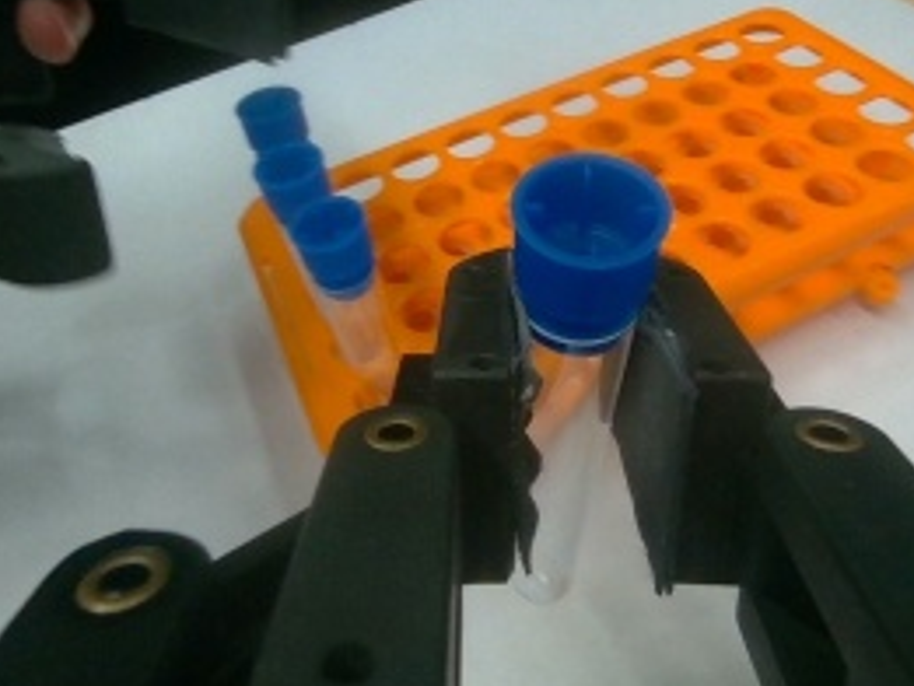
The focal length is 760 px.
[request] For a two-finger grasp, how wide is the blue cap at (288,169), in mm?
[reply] About 15 millimeters.
